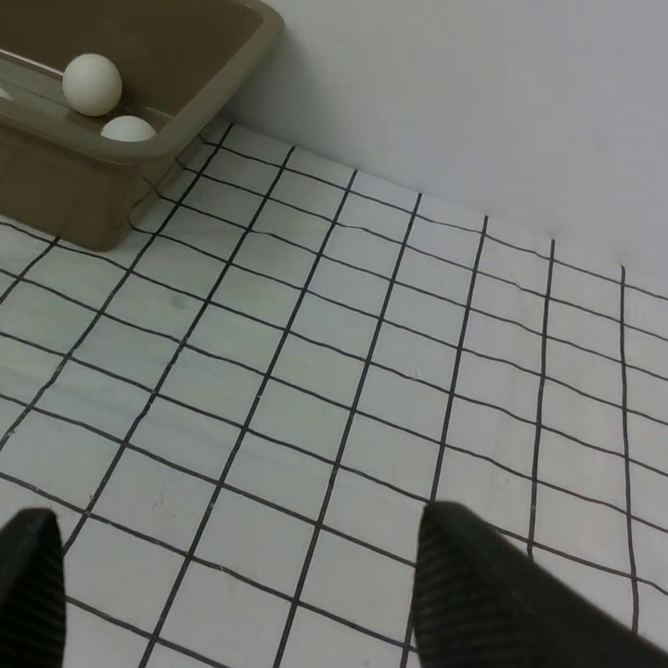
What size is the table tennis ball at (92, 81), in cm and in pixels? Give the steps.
True size ≈ 4.0 cm
Endpoints: (92, 54), (92, 116)
Apparent size = 116 − 54 = 62 px
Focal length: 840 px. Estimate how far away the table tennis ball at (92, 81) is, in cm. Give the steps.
Depth = focal length × true size / apparent size = 840 × 4.0 / 62 = 54.2 cm
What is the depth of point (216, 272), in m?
0.49
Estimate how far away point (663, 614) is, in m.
0.38
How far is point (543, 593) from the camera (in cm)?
9.0
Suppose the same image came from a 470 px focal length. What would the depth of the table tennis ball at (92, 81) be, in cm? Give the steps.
Depth = focal length × true size / apparent size = 470 × 4.0 / 62 = 30.3 cm
